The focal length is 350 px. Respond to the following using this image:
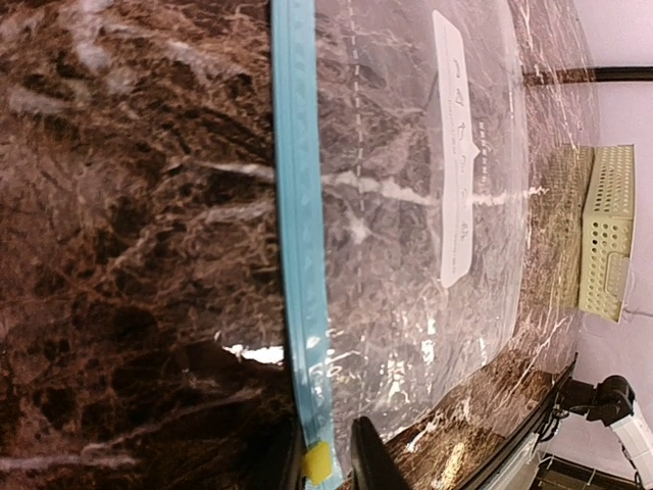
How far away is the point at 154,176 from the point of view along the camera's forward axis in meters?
0.06

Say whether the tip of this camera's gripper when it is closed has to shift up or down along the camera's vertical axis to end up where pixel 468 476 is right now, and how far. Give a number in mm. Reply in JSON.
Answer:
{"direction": "down", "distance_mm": 135}

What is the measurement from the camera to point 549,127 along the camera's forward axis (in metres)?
0.24

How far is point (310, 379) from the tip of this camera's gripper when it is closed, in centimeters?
1.7

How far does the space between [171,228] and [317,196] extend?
3.9 centimetres

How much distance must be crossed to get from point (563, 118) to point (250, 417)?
382 millimetres

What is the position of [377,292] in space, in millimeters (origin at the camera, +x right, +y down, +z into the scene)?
(19, 15, 111)

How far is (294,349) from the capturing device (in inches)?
3.57

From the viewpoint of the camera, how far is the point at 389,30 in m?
0.10

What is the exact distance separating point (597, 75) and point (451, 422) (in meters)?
0.97

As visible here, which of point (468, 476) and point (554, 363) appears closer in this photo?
point (468, 476)

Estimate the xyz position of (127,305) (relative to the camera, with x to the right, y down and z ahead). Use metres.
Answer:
(-0.038, 0.012, 0.063)

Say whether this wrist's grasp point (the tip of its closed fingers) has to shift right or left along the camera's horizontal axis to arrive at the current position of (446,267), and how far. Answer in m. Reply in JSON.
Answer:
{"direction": "right", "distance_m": 0.051}

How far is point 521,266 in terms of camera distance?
0.695ft

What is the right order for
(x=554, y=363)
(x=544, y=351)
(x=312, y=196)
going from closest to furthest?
(x=312, y=196) < (x=544, y=351) < (x=554, y=363)

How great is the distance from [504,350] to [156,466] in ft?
0.73

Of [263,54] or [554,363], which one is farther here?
[554,363]

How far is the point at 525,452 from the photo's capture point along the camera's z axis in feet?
1.28

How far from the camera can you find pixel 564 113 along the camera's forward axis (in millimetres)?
290

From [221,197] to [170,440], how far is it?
59 millimetres

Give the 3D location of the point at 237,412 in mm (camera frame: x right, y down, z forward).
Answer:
(-21, 43, 82)

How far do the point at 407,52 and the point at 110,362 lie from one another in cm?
12.8

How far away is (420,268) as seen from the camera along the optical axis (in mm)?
125

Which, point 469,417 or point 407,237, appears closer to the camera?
point 407,237

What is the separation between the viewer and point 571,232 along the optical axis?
347 mm

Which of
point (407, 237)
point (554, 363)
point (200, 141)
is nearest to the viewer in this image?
point (200, 141)

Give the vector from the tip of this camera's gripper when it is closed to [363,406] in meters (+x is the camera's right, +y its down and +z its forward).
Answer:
(0.014, 0.003, 0.022)
